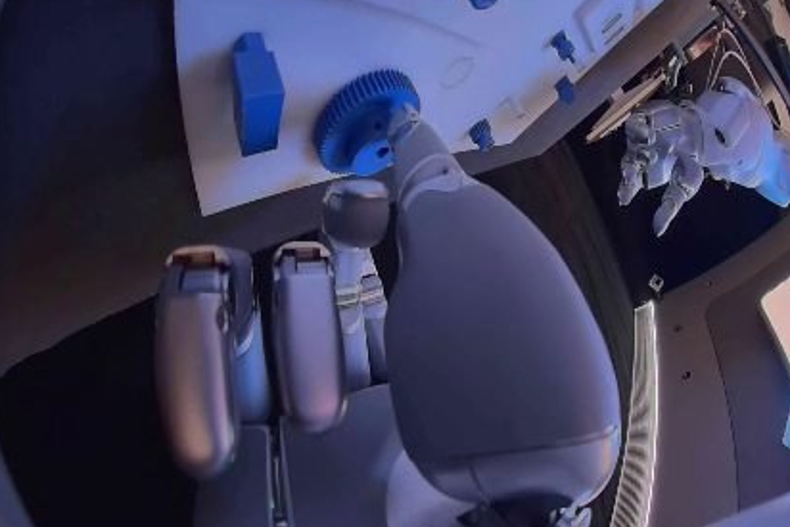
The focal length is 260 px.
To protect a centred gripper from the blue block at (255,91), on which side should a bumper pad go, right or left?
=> Left
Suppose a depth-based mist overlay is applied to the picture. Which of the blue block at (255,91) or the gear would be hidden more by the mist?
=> The gear
